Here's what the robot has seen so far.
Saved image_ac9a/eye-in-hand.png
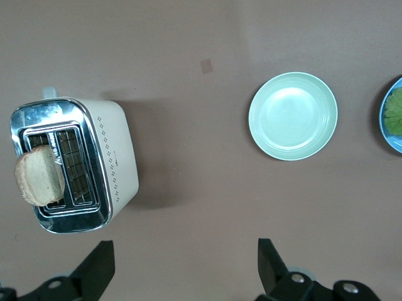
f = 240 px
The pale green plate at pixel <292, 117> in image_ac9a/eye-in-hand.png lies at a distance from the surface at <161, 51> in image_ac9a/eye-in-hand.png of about 33.8 cm.
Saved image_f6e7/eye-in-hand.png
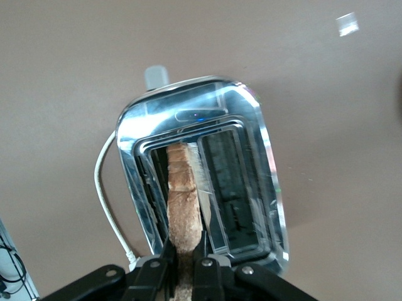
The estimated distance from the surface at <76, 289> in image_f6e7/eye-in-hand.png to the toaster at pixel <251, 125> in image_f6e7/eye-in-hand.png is 18.9 cm.
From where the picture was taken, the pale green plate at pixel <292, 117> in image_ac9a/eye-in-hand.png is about 56.3 cm away.
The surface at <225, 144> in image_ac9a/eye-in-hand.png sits 58.9 cm from the camera.
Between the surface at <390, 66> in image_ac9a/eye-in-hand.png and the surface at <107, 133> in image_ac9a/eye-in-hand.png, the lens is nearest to the surface at <107, 133> in image_ac9a/eye-in-hand.png.
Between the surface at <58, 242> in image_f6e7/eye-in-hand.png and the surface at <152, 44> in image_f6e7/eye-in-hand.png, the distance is 40.3 cm.
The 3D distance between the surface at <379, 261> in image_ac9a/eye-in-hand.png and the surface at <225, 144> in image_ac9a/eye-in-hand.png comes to 50.4 cm.
